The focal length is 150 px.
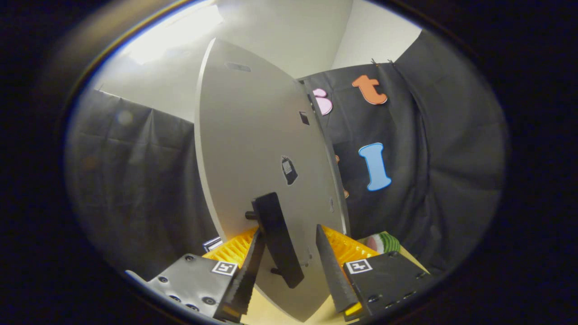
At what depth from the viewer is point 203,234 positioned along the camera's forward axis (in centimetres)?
78.8

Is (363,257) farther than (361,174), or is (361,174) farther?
(361,174)

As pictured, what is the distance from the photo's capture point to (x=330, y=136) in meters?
0.864

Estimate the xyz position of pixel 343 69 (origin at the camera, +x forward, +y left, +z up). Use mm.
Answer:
(771, -358, 796)

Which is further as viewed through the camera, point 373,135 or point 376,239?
point 373,135

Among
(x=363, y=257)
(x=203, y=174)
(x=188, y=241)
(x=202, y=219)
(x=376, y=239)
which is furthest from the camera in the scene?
(x=202, y=219)

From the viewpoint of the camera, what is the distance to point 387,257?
0.203ft

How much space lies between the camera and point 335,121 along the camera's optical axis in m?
0.842

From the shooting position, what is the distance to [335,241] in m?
0.110

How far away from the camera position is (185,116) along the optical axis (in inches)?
41.17

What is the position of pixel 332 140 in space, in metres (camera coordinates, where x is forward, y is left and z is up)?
(0.864, -0.241, 0.197)

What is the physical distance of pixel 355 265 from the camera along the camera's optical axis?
64 mm

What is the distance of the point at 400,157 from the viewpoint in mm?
719

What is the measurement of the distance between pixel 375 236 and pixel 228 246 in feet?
2.497

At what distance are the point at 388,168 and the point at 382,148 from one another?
143mm

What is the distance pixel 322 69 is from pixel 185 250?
3.011 meters

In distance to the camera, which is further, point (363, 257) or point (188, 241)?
point (188, 241)

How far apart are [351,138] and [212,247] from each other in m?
1.056

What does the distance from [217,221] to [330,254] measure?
101 millimetres

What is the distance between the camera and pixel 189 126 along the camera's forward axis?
93.8 centimetres

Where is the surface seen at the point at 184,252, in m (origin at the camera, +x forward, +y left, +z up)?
(0.592, 0.692, -0.613)

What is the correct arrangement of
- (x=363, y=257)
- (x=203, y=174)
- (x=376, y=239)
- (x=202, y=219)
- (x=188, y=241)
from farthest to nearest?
1. (x=202, y=219)
2. (x=188, y=241)
3. (x=376, y=239)
4. (x=203, y=174)
5. (x=363, y=257)

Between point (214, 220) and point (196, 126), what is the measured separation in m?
0.106
